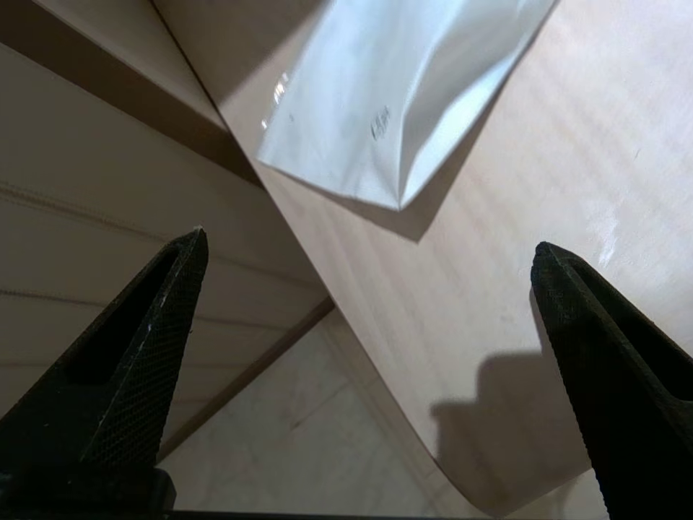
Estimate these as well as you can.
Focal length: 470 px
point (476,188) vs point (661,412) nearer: point (661,412)
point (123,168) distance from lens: 46.1 cm
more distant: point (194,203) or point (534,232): point (194,203)
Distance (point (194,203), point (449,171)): 45.1 cm
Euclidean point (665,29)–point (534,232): 7.5 cm
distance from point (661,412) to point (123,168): 48.7 cm
